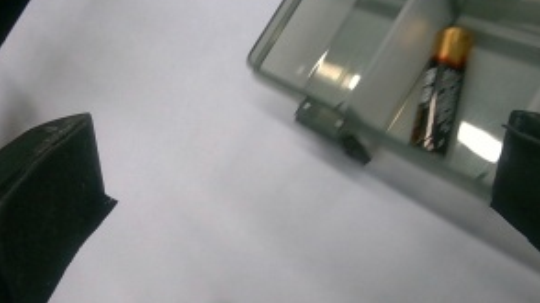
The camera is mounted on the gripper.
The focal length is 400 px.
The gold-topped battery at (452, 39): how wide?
0.5 inches
